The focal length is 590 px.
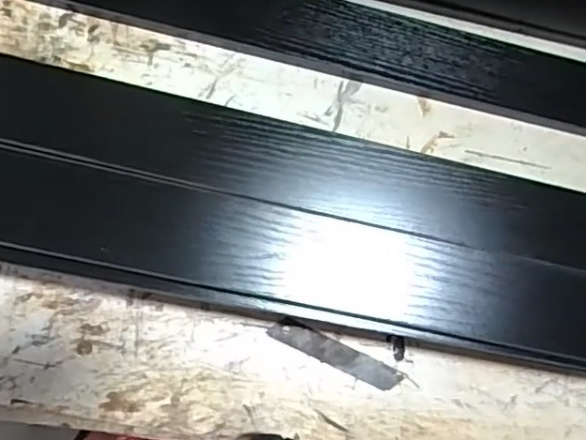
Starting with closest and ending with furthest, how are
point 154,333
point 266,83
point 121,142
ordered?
point 154,333, point 266,83, point 121,142

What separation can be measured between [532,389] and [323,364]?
15.7cm

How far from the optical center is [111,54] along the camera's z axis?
0.429m

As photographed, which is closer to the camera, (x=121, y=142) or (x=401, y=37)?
(x=401, y=37)

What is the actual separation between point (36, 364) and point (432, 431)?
0.276m

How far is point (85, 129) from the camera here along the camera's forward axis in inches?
24.95

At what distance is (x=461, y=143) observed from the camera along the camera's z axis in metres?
0.459

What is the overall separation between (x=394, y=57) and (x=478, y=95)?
0.071 m

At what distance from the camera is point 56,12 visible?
42.5 cm

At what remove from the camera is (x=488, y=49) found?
464 millimetres

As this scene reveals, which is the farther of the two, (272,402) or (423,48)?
(423,48)

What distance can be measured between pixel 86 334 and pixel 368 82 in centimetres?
27.4

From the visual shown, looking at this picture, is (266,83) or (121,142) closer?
(266,83)

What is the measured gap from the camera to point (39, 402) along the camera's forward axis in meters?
0.387

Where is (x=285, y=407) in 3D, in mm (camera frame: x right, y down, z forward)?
(-5, 129, 406)

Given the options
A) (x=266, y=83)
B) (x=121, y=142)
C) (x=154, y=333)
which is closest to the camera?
(x=154, y=333)

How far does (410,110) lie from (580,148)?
0.143 metres

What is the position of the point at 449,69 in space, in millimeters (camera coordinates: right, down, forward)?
(119, -114, 454)

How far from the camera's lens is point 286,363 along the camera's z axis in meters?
0.416

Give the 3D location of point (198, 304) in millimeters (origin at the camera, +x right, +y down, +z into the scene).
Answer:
(-66, 59, 409)

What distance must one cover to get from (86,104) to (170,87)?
0.239 m

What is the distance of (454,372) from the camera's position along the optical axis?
430 millimetres

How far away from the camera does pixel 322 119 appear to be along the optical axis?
446 millimetres
